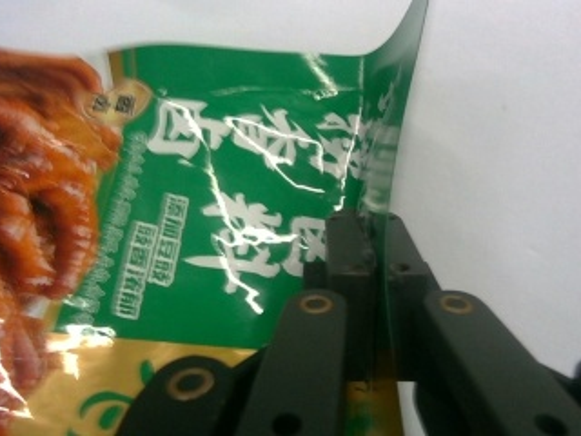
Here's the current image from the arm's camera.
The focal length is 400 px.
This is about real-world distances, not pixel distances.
Prompt: How much is the distance from the spot at pixel [29, 93] to the spot at pixel [462, 178]? Answer in a sentence.
Response: The spot at pixel [462, 178] lies at a distance from the spot at pixel [29, 93] of about 15.9 centimeters.

Prompt: depth from camera for the spot at pixel [42, 344]
Answer in a sentence.
Response: In this image, the depth of the spot at pixel [42, 344] is roughly 11.4 centimeters.

Prompt: So which is further, the spot at pixel [0, 249] or the spot at pixel [29, 93]? Answer in a sentence.
Response: Of the spot at pixel [0, 249] and the spot at pixel [29, 93], the camera is farther from the spot at pixel [29, 93].

